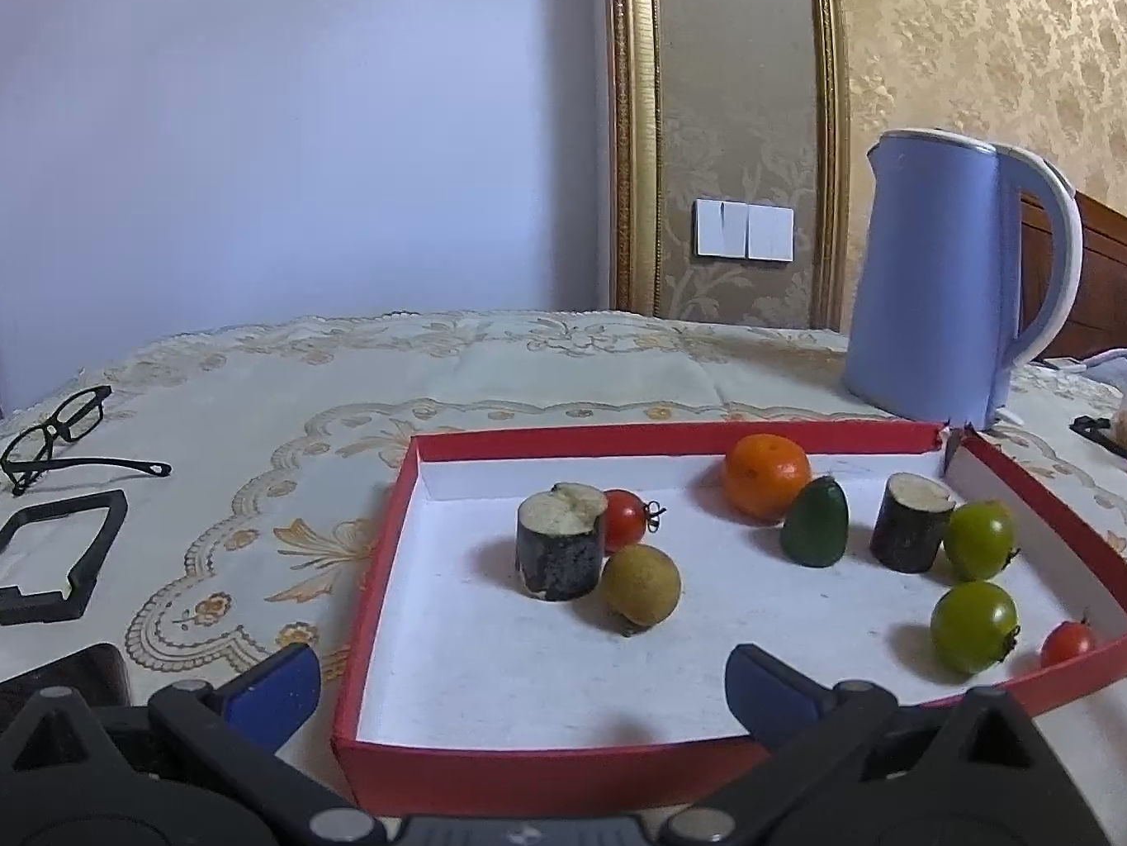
Pulled directly away from the camera, would the dark green fruit at [813, 537] lead the way ahead of the blue kettle at [937, 343]?
no
Seen from in front of a backlit sign showing this photo, does the dark green fruit at [813, 537] appear to the right or left of the yellow-brown round fruit at [639, 582]?
right
Between the dark green fruit at [813, 537] and the image centre, which has the larger pixel x-coordinate, the object or the centre?
the object
If this photo were flipped vertically, which side of the blue kettle at [937, 343] would the yellow-brown round fruit at [639, 582] appear on, left or right?
left
Would it be accurate to say the blue kettle at [937, 343] is farther from the camera than the dark green fruit at [813, 537]?
yes
Would the dark green fruit at [813, 537] have a smaller row number than the blue kettle at [937, 343] in an image array where row 0 is the top?
no
